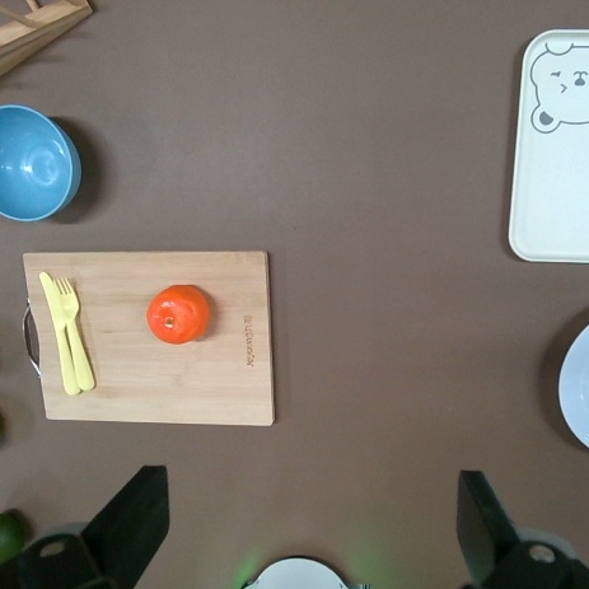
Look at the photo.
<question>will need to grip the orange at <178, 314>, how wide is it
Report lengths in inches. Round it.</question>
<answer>approx. 3 inches</answer>
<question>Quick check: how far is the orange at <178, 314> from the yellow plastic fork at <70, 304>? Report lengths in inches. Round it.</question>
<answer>approx. 7 inches</answer>
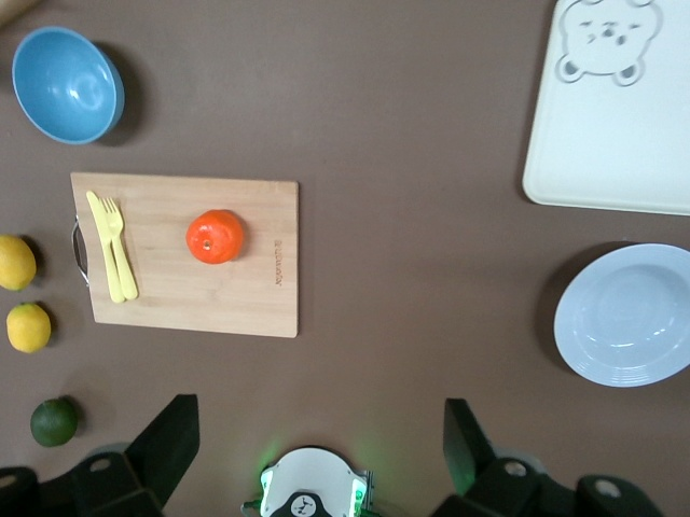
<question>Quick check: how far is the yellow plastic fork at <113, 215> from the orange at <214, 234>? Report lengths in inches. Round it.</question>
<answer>approx. 7 inches</answer>
